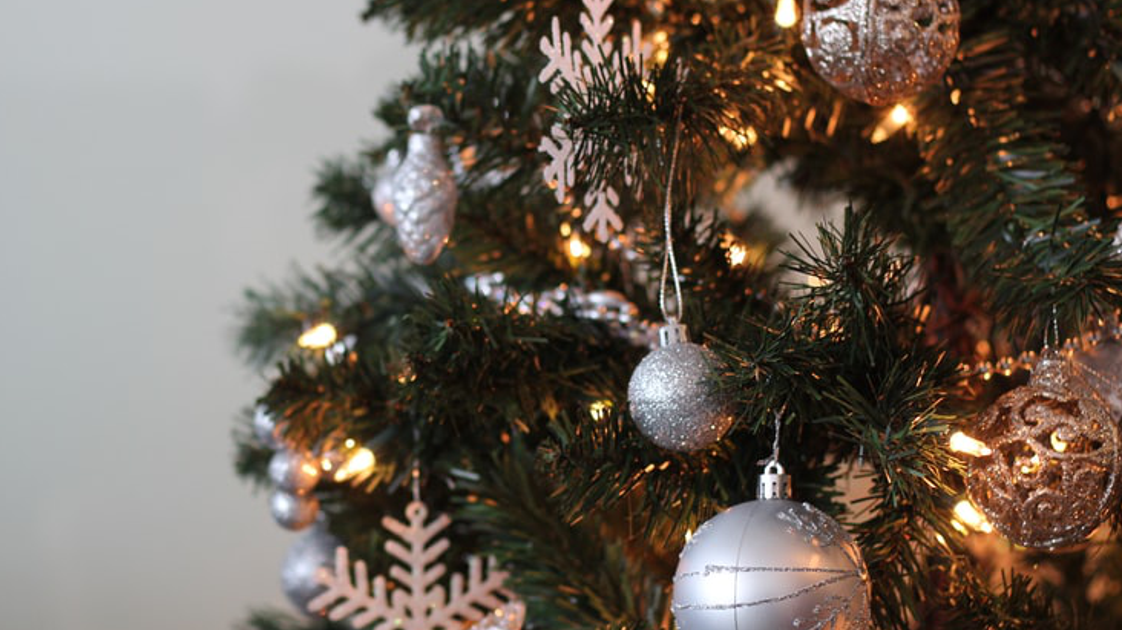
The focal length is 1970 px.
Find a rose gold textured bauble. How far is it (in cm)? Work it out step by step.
Position in the image: (1047, 459)
Opposite edges: (1033, 547), (1064, 360)
Size in the image = sqrt((1064 - 1033)**2 + (547 - 360)**2) = 190 px
Physical size ~ 7.0 cm
Depth = focal length * physical size / size in the image = 1970 * 7.0 / 190 = 72.6 cm
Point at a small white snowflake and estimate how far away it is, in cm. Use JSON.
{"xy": [578, 77], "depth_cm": 76.0}
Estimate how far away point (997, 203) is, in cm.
81.2
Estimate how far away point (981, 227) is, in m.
0.816
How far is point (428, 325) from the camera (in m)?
0.796
